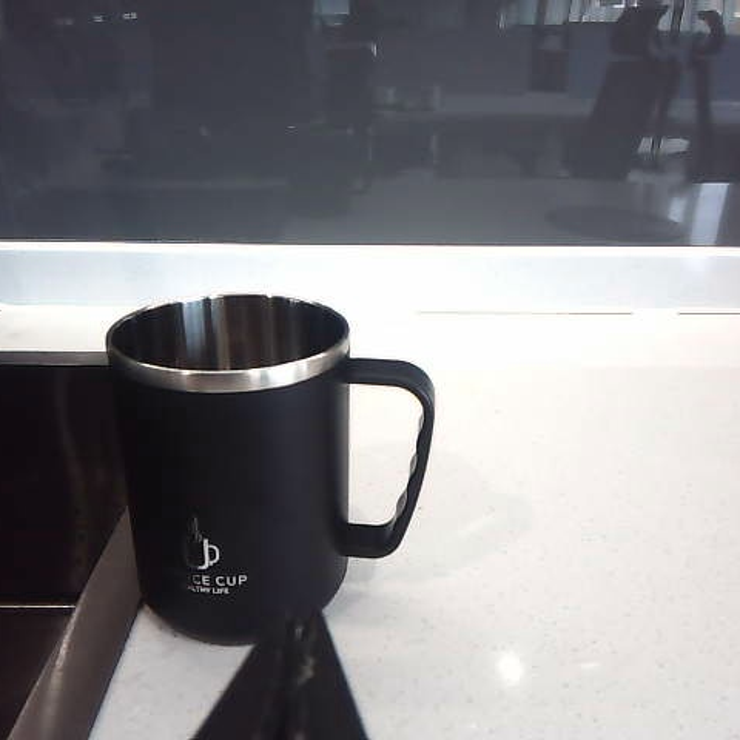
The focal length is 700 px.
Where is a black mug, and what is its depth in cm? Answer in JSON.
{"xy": [236, 480], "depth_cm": 22.4}
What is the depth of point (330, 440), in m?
0.24
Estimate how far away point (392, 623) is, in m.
0.27
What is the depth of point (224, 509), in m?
0.23
